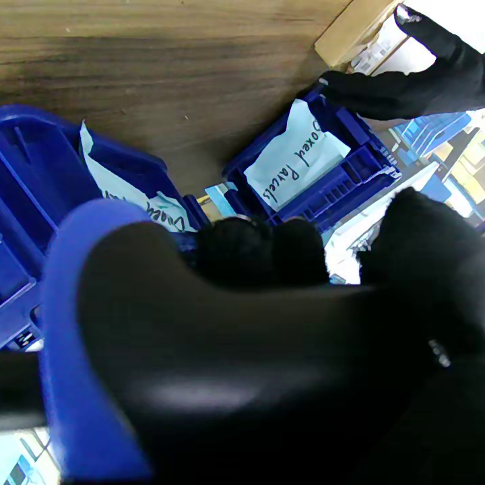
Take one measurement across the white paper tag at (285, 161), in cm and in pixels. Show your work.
True size: about 12.7 cm
Endpoints: (254, 191), (321, 128)
Apparent size = sqrt((321 - 254)^2 + (191 - 128)^2) = 92 px
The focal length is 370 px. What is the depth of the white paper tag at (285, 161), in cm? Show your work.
Distance from the camera = focal length * true size / apparent size = 370 * 12.7 / 92 = 51.1 cm
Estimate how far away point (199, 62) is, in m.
0.32
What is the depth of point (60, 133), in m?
0.24
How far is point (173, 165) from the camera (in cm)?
44.1
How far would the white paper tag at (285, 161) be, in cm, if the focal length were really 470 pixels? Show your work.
Distance from the camera = focal length * true size / apparent size = 470 * 12.7 / 92 = 64.9 cm
